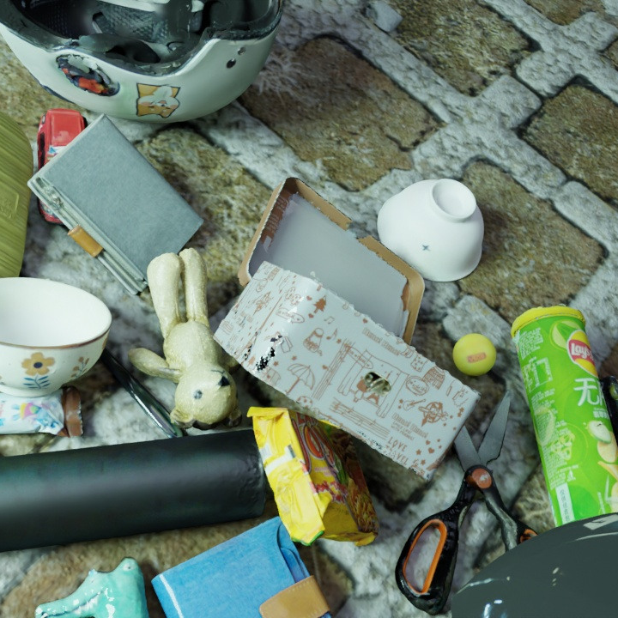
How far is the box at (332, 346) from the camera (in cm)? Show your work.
Endpoints: (245, 254), (475, 405)
Physical span: about 22.8 cm
Span in the image = sqrt((475 - 245)^2 + (405 - 254)^2) = 275 px
Focal length: about 790 px
Depth = focal length * physical span / span in the image = 790 * 22.8 / 275 = 65.5 cm
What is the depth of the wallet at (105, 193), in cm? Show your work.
Endpoints: (71, 140), (176, 253)
Physical span: about 13.5 cm
Span in the image = sqrt((176 - 71)^2 + (253 - 140)^2) = 154 px
Depth = focal length * physical span / span in the image = 790 * 13.5 / 154 = 69.3 cm
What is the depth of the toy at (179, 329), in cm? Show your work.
Endpoints: (151, 260), (207, 429)
Physical span: about 14.7 cm
Span in the image = sqrt((207 - 151)^2 + (429 - 260)^2) = 178 px
Depth = focal length * physical span / span in the image = 790 * 14.7 / 178 = 65.2 cm
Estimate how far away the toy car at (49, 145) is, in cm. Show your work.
Endpoints: (73, 109), (46, 221)
Physical span: about 10.5 cm
Span in the image = sqrt((73 - 46)^2 + (221 - 109)^2) = 115 px
Depth = focal length * physical span / span in the image = 790 * 10.5 / 115 = 72.1 cm
